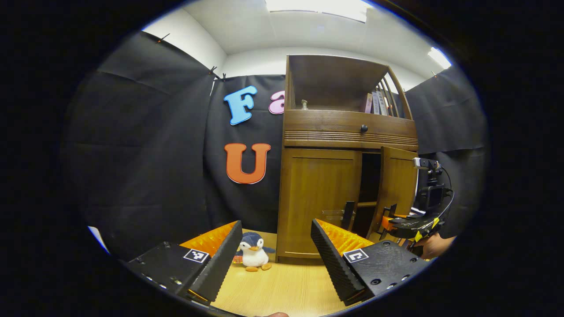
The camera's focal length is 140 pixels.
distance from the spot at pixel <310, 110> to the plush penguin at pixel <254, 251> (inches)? 24.1 in.
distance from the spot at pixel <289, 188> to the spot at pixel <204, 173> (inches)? 26.4 in.
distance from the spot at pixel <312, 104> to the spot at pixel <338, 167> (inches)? 22.8 in.
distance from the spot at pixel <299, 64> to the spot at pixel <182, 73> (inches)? 27.9 in.
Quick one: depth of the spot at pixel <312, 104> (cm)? 82.0 cm.
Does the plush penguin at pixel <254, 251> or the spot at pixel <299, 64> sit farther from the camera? The spot at pixel <299, 64>.
